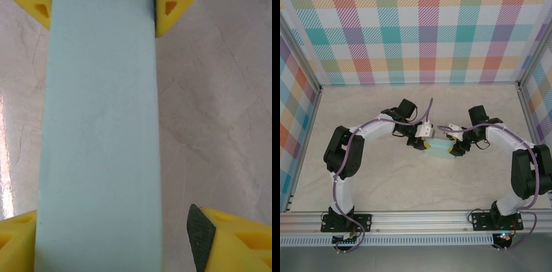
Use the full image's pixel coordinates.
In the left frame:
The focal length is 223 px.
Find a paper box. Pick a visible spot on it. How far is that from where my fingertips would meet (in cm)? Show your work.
Where the fingertips would meet: at (124, 220), depth ≈ 9.3 cm
Paper box: at (101, 142), depth ≈ 7.8 cm
Ahead = object depth − fingertip depth = 7.8 − 9.3 = -1.5 cm
Right of the fingertips ≈ -0.8 cm
Down from the fingertips ≈ -3.3 cm
Straight-line distance = √(ahead² + right² + down²) = √((-1.5)² + (-0.8)² + (-3.3)²) = 3.7 cm
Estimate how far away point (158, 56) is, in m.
0.200
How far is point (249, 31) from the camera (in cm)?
20.6
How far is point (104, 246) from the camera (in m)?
0.070
